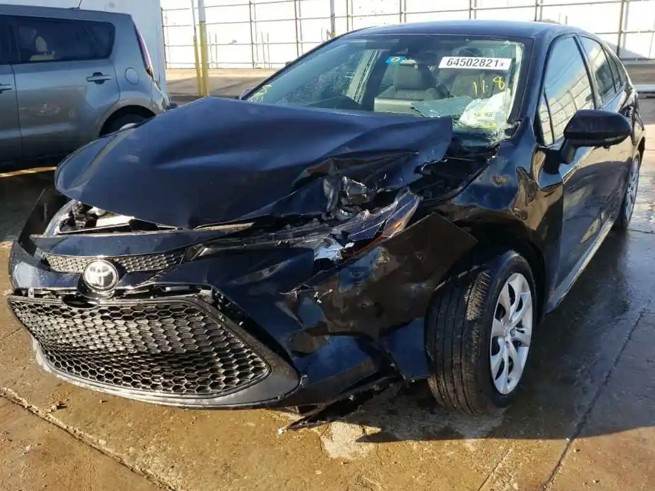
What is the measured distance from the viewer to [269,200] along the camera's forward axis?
88.8 inches

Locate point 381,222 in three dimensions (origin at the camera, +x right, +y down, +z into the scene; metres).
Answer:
(0.18, -0.08, 2.19)

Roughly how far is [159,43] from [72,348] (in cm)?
1007

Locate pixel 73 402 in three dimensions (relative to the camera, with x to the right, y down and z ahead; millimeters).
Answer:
(-1133, 703, 2977)

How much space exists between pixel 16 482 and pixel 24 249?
882 mm

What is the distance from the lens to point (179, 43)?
1158 inches

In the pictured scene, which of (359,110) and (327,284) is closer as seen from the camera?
(327,284)

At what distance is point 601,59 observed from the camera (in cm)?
431

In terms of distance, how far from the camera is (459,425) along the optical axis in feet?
8.87

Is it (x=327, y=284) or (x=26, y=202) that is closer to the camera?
(x=327, y=284)

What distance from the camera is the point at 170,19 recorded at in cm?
2921

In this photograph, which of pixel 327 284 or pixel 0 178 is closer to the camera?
pixel 327 284

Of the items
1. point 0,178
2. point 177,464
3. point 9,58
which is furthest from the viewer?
point 0,178

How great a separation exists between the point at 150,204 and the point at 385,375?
1003mm

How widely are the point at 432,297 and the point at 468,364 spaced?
28cm

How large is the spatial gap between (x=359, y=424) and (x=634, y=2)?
852 inches

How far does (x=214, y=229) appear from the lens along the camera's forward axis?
219 centimetres

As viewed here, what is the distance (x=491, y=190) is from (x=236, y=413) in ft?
4.66

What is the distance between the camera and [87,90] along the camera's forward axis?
6485mm

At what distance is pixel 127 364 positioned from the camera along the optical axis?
2331 mm

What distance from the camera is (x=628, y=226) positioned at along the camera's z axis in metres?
5.19

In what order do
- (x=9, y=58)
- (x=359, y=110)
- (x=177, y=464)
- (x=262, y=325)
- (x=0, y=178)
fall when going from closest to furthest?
1. (x=262, y=325)
2. (x=177, y=464)
3. (x=359, y=110)
4. (x=9, y=58)
5. (x=0, y=178)

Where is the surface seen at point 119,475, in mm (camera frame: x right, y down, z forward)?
(-780, 863, 2491)
